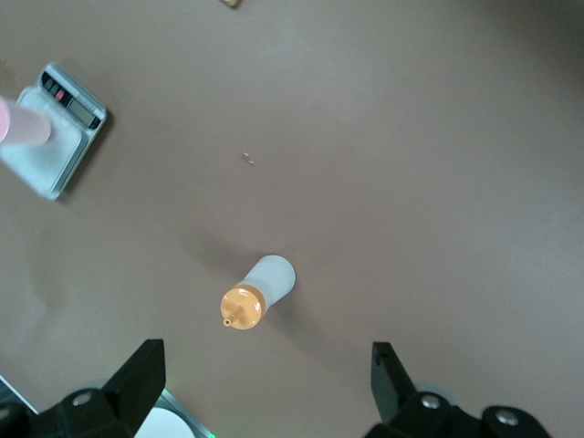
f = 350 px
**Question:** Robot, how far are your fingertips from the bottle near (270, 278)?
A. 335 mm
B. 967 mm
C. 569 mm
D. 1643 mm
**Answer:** A

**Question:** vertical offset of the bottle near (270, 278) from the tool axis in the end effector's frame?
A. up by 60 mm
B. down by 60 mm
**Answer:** B

